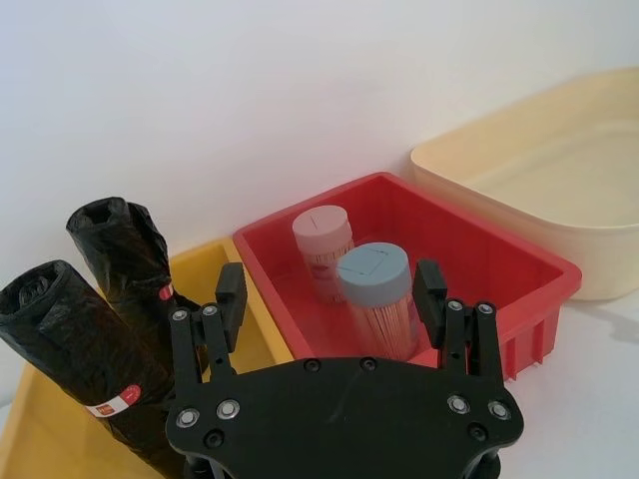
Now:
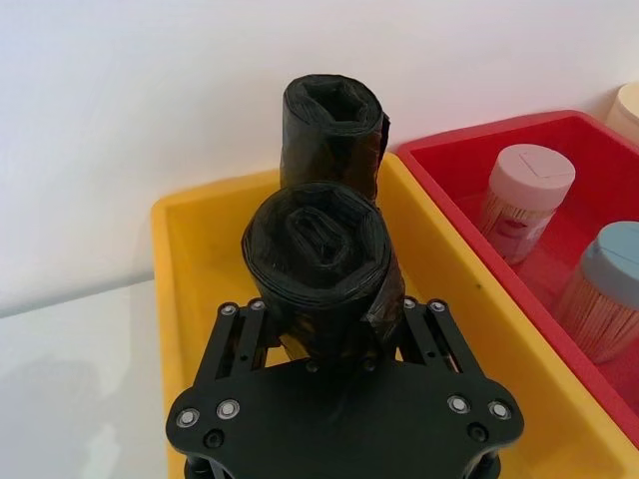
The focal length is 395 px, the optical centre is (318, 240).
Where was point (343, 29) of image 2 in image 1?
[145, 165]
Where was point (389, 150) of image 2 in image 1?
[229, 236]
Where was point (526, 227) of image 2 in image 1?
[329, 267]
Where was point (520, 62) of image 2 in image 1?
[310, 151]
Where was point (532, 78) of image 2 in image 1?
[328, 159]
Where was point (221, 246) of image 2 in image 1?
hidden
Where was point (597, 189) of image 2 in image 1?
[410, 226]
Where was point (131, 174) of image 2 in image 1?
hidden
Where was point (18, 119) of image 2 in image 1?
out of view
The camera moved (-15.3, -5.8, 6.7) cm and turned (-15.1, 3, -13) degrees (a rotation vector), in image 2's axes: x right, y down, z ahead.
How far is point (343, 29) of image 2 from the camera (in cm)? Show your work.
Same point in image 1: (145, 165)
Lens distortion: small
Corrected for the turn = (145, 165) rotated by (15.1, -3, 13) degrees = (137, -1)
Parallax in x = 137 - 343 = -206 px
Pixels from centre = 137 - 318 = -181 px
Depth = (focal length * move right - pixels from centre * move ahead) / parallax = (395 * (-15.3) - (-181) * 6.7) / (-206) = (-6043.5 - (-1212.7)) / (-206) = -4830.8 / (-206) = 23.5 cm
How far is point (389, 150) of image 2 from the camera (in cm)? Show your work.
Same point in image 1: (229, 236)
Lens distortion: small
Corrected for the turn = (229, 236) rotated by (15.1, -3, 13) degrees = (218, 105)
Parallax in x = 218 - 389 = -171 px
Pixels from centre = 218 - 318 = -100 px
Depth = (focal length * move right - pixels from centre * move ahead) / parallax = (395 * (-15.3) - (-100) * 6.7) / (-171) = (-6043.5 - (-670)) / (-171) = -5373.5 / (-171) = 31.4 cm
